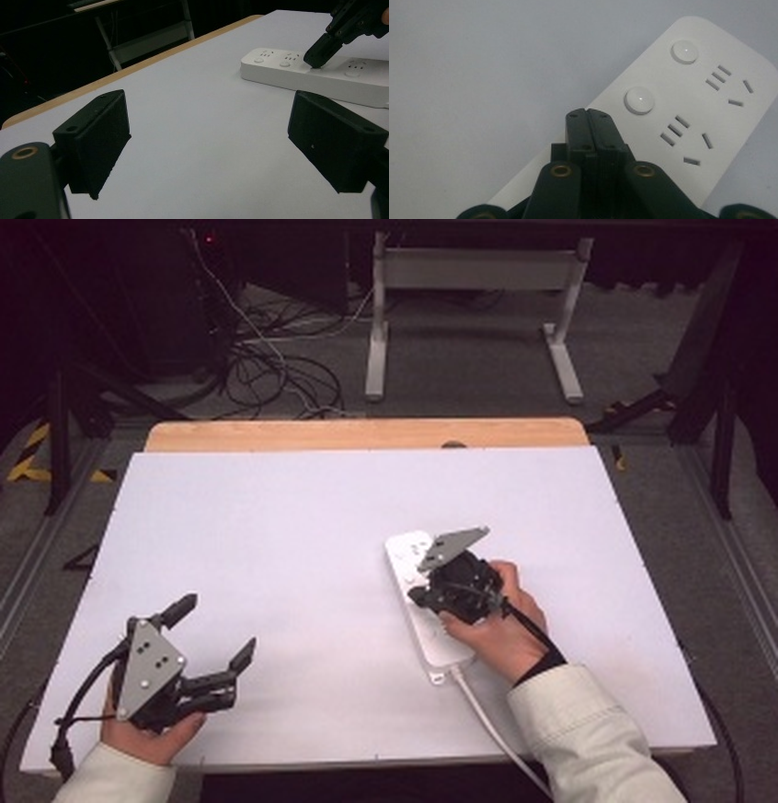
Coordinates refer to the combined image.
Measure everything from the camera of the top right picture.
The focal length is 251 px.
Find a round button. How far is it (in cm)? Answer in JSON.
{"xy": [639, 100], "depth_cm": 12.4}
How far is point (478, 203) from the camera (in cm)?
13.2
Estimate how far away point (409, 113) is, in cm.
15.0
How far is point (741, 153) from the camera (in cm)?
15.1
